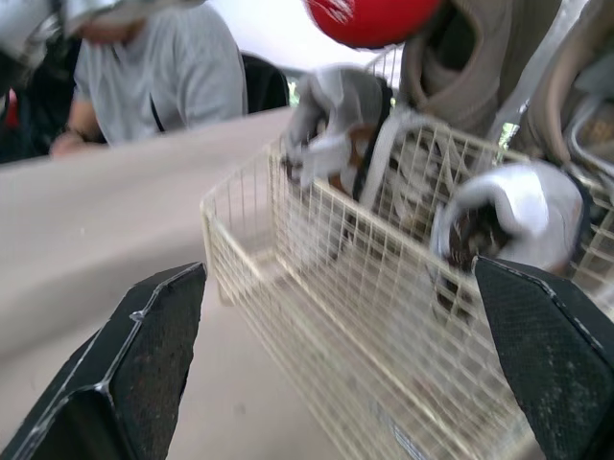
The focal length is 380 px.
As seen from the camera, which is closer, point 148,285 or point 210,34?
point 148,285

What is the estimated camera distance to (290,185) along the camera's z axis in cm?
28.0

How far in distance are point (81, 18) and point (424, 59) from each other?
0.236 m

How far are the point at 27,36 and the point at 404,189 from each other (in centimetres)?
28.1

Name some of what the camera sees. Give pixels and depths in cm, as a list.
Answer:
- grey shirt [164,67]: 83.8 cm

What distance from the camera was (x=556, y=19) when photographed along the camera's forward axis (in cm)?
20.7

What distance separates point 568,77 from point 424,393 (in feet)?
0.711

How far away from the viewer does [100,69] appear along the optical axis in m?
0.875

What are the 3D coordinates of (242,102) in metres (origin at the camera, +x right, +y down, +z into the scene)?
(-0.142, -0.296, 0.847)

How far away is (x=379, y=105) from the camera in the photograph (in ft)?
0.842

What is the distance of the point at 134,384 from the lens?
63mm

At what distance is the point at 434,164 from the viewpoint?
10.11 inches

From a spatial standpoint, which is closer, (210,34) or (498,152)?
(498,152)

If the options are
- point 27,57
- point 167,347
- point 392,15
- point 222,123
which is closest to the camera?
point 167,347

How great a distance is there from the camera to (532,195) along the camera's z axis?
160mm

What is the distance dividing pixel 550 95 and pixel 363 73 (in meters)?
0.113

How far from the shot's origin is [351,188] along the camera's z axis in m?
0.270

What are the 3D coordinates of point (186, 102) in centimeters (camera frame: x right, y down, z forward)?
(-26.9, -29.8, 85.2)
